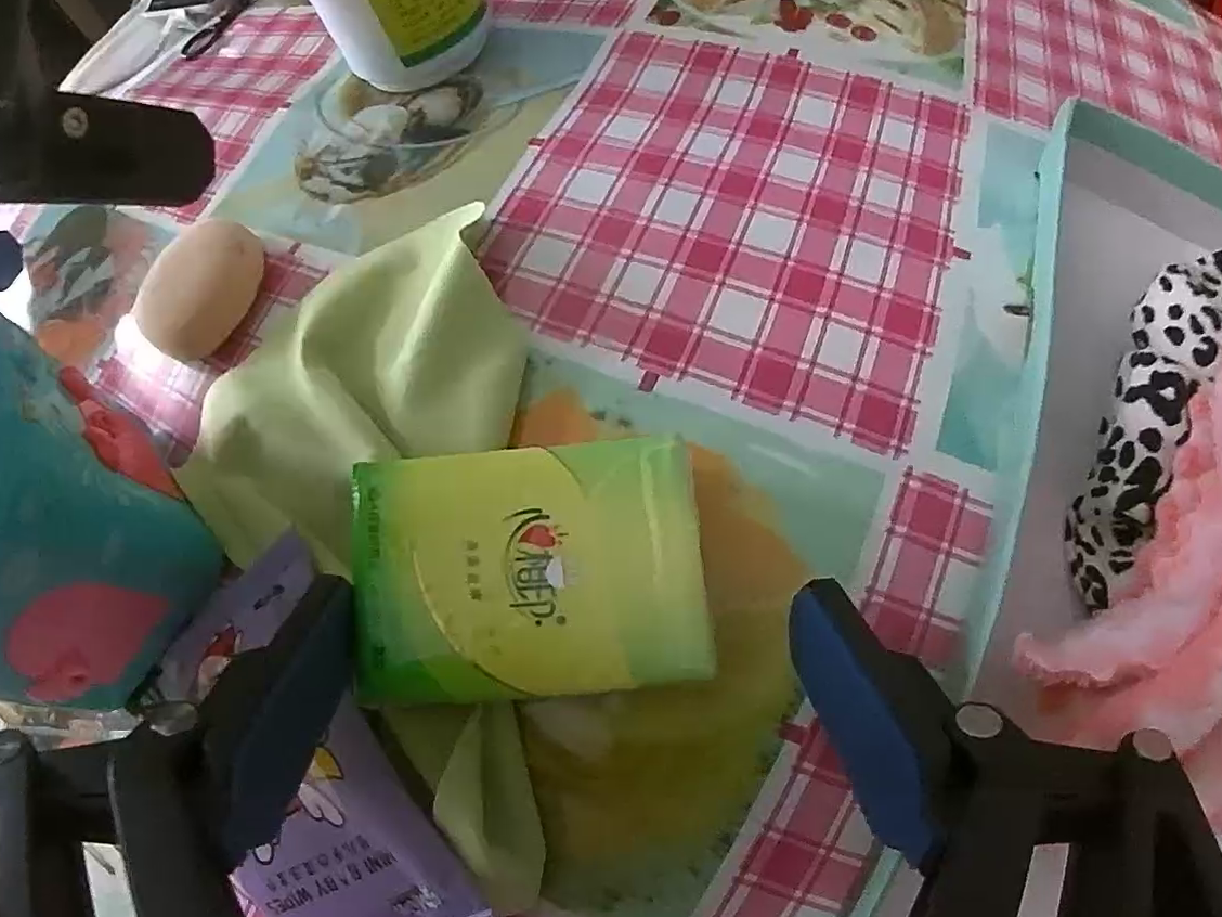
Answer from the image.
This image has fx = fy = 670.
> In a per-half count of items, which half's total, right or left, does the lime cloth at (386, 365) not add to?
Right
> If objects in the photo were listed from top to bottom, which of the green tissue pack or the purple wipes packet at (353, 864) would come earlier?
The green tissue pack
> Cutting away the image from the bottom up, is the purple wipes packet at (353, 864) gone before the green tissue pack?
Yes
